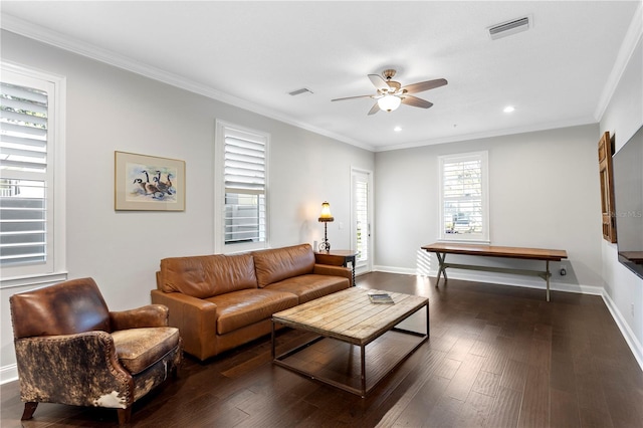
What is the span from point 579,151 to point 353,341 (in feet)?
17.2

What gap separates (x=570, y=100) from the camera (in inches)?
167

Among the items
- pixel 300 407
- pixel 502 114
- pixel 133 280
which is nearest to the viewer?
pixel 300 407

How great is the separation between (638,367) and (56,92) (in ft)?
17.9

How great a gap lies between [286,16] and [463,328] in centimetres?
357

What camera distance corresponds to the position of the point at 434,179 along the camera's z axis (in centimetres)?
645

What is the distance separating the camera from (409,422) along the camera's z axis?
1.97 meters

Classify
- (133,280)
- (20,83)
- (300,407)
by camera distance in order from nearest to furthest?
(300,407) → (20,83) → (133,280)

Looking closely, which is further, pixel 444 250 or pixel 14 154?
pixel 444 250

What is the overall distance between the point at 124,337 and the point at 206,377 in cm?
71

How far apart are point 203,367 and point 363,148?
5330mm

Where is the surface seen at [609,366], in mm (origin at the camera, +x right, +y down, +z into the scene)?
(2434, 1287, 2682)

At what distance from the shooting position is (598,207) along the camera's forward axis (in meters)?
4.97

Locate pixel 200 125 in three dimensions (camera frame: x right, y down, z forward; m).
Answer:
(-1.46, -1.07, 3.82)

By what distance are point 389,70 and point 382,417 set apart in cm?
305

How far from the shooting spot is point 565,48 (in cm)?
291

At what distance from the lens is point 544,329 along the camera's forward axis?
3.55 m

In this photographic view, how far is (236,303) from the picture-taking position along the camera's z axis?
123 inches

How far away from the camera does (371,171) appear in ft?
23.4

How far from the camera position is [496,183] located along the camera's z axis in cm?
582

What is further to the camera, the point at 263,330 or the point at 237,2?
the point at 263,330

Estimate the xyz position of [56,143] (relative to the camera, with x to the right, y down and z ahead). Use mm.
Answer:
(-2268, -607, 2717)

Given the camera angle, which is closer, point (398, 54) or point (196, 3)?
point (196, 3)
